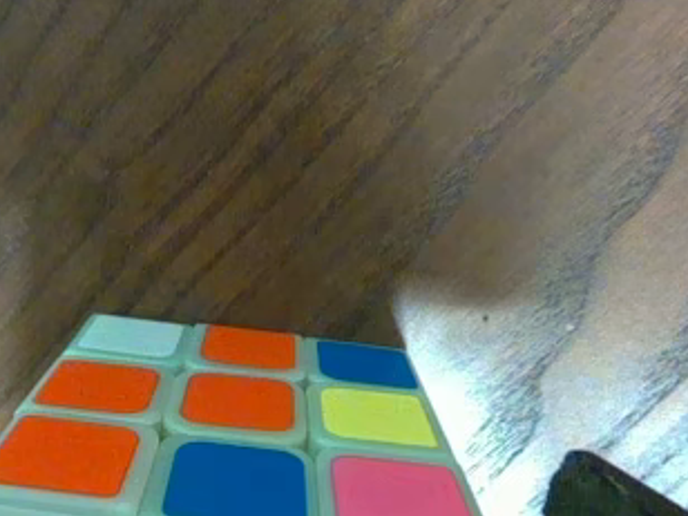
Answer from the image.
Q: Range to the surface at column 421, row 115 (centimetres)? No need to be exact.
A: 12 centimetres
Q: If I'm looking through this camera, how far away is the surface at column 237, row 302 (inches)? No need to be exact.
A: 5 inches
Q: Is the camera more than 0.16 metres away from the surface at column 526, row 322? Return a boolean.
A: False
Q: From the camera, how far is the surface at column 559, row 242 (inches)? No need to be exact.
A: 5 inches
